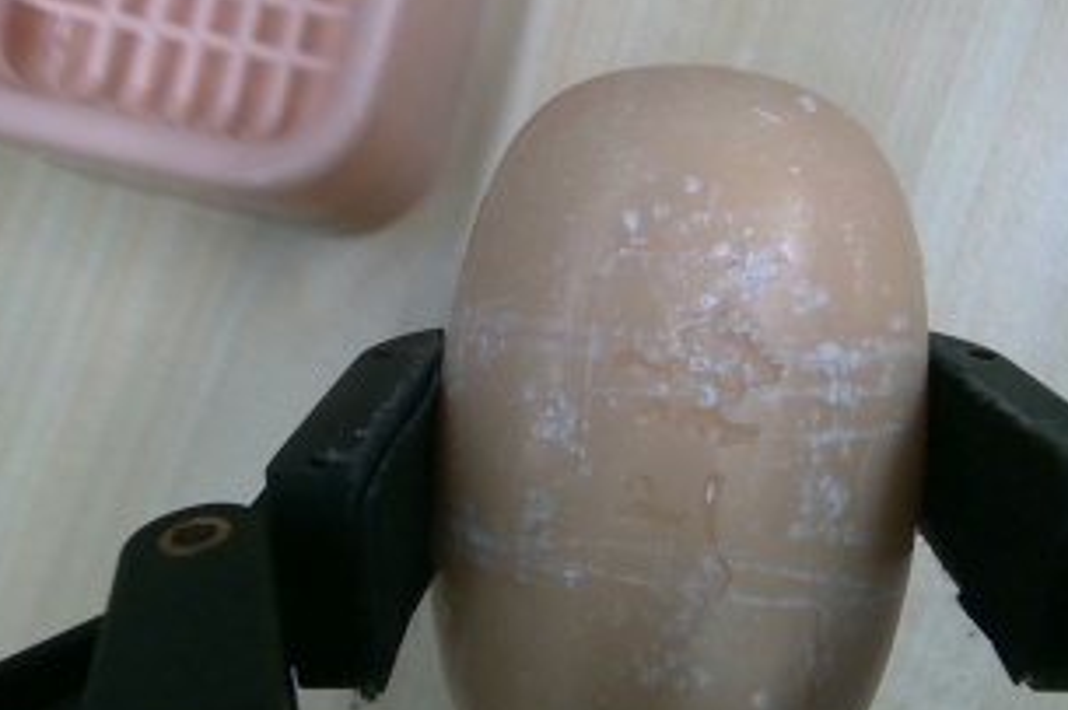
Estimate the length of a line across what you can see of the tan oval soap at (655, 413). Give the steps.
Actual size ≈ 5.0 cm
Endpoints: (447, 404), (923, 425)
Size in pixels = √((923 − 447)² + (425 − 404)²) = 476 px
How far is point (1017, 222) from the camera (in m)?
0.140
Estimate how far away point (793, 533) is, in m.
0.073
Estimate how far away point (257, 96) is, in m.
0.129
